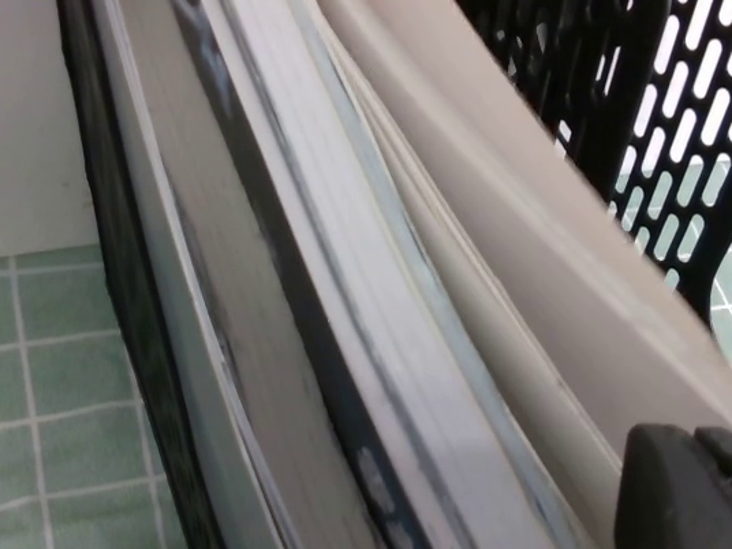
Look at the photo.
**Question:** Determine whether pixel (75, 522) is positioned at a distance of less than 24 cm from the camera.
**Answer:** nope

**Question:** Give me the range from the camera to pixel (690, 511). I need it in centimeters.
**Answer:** The depth is 9.1 cm.

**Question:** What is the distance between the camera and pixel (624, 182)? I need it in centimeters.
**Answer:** It's about 39.6 cm away.

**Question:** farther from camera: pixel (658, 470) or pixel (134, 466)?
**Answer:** The farther one is pixel (134, 466).

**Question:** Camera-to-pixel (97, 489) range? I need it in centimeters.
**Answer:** Its depth is about 39.0 cm.

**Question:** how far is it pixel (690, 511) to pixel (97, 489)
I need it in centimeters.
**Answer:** It comes to 34.7 cm.

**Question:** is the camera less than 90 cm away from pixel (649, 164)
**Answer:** yep

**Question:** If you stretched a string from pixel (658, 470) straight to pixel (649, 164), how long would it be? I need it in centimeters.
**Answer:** Straight line: 30.2 cm.

